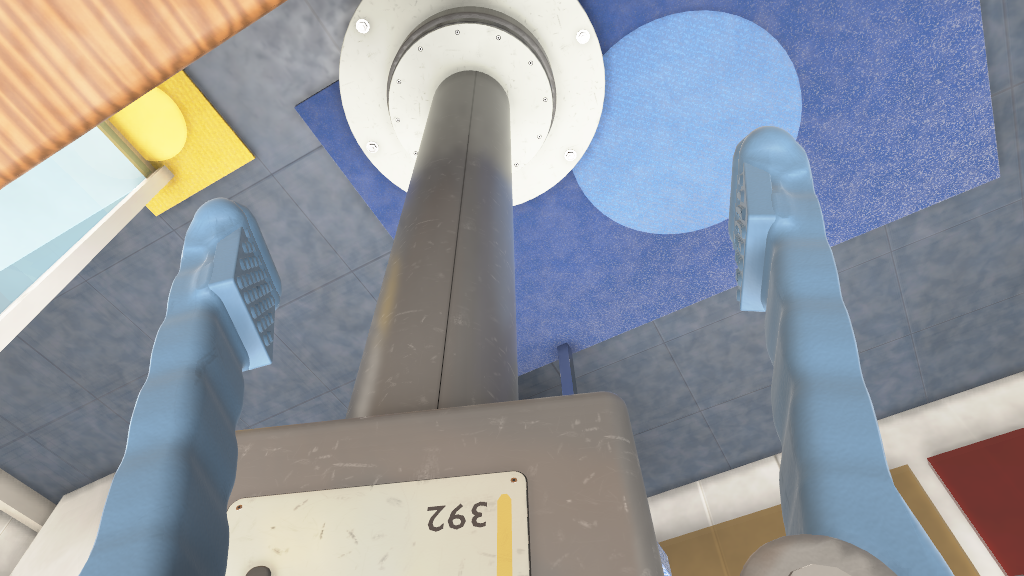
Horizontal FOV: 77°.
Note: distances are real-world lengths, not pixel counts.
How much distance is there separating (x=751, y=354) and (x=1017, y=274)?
2.222ft

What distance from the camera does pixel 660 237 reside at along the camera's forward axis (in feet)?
5.043

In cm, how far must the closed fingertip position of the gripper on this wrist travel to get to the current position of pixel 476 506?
23.4

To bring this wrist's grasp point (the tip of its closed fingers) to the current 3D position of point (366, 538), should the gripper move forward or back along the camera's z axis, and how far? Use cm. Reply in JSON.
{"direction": "forward", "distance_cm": 17.7}

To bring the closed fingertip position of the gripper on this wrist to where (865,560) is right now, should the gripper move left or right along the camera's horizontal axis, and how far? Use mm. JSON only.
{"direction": "right", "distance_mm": 43}

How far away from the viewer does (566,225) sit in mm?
1515

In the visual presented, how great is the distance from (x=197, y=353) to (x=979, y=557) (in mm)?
1960

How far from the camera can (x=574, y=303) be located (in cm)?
164.5

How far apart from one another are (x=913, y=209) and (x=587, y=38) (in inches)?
35.02

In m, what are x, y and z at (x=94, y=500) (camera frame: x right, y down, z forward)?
(-1.266, 0.644, 1.942)

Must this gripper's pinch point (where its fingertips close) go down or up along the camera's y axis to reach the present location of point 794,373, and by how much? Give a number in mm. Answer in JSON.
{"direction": "down", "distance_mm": 33}

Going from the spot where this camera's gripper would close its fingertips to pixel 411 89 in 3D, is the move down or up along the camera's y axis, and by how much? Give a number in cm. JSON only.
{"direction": "up", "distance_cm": 35.4}

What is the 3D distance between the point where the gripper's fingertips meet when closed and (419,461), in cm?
25.8

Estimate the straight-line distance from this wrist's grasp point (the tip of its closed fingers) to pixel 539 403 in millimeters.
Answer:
265

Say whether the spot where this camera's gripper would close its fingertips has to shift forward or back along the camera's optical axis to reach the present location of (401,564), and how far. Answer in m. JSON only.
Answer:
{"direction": "forward", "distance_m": 0.161}

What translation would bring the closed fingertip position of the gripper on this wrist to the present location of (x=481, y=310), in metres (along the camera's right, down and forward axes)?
(-0.023, 0.041, 0.420)

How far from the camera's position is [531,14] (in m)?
1.222

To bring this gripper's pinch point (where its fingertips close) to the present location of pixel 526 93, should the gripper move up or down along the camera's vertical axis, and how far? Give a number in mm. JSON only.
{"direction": "up", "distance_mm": 348}

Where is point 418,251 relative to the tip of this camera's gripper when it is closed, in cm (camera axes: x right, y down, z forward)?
(-9.3, -1.8, 49.2)

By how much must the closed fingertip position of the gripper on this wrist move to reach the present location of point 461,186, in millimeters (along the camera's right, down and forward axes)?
(-57, -104, 609)
